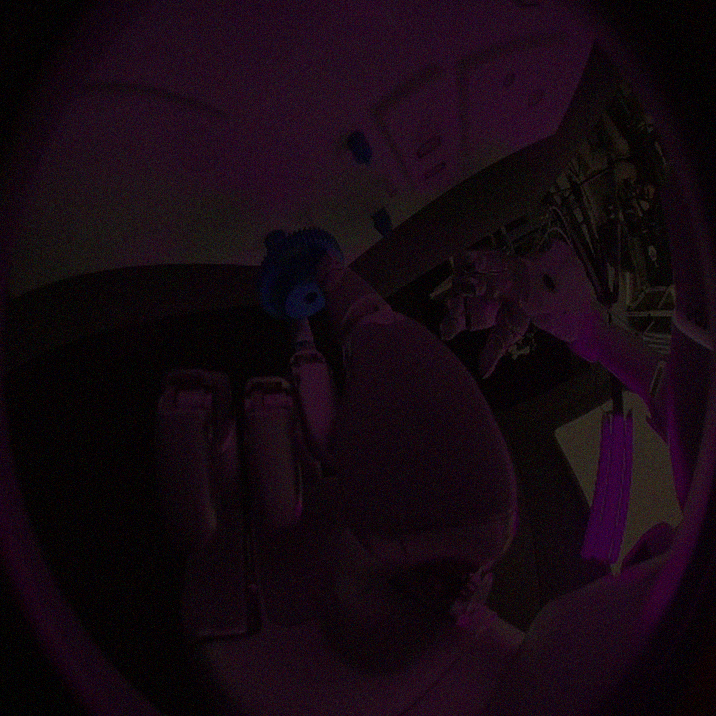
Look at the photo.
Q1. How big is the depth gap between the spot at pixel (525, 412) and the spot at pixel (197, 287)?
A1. around 78.9 inches

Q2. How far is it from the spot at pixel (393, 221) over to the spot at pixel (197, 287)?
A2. around 9.6 inches

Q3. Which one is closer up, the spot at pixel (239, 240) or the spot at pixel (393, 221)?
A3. the spot at pixel (239, 240)

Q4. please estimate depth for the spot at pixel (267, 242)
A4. around 6.4 inches

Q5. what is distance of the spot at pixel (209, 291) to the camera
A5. around 7.5 inches

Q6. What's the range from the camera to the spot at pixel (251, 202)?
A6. around 4.7 inches

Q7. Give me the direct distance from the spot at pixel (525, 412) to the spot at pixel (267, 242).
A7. around 130.0 inches

